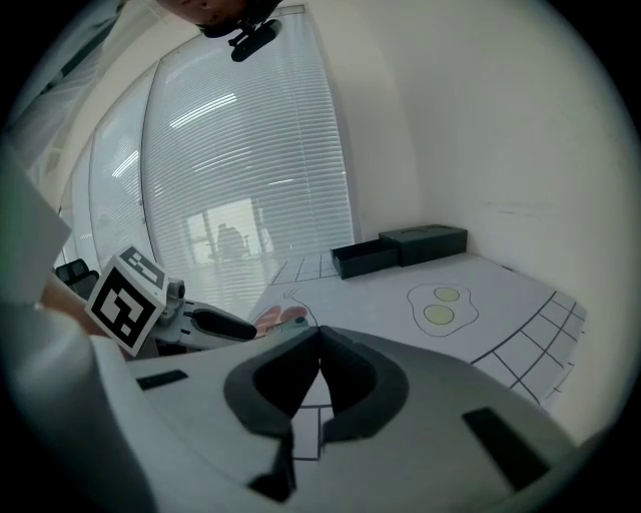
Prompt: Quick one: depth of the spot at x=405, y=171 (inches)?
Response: 20.2 in from the camera.

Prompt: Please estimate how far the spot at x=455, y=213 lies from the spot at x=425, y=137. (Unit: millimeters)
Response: Straight line: 295 mm.

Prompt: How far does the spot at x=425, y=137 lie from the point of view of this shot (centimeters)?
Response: Around 39.5 cm.

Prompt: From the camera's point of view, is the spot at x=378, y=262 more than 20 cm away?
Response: Yes

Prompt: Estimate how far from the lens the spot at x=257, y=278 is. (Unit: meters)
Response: About 0.638 m.

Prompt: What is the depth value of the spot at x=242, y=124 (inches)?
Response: Approximately 18.4 in.

